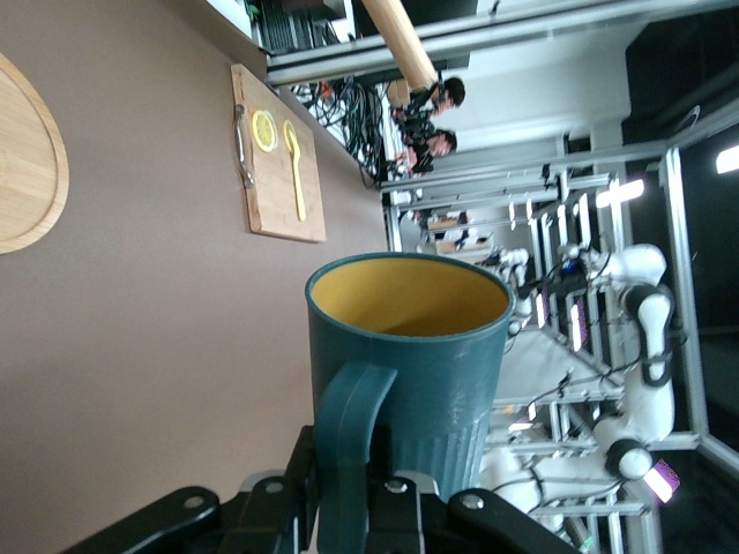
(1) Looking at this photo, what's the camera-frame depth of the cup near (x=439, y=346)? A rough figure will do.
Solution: 0.14 metres.
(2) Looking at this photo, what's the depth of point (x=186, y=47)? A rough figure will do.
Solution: 0.52 metres.
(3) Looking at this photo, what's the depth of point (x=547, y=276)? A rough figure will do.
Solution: 1.16 metres.
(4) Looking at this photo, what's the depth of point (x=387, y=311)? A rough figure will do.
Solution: 0.22 metres.
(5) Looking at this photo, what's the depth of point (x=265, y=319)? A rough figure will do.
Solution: 0.65 metres.
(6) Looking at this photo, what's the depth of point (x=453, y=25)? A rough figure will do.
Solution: 0.69 metres.
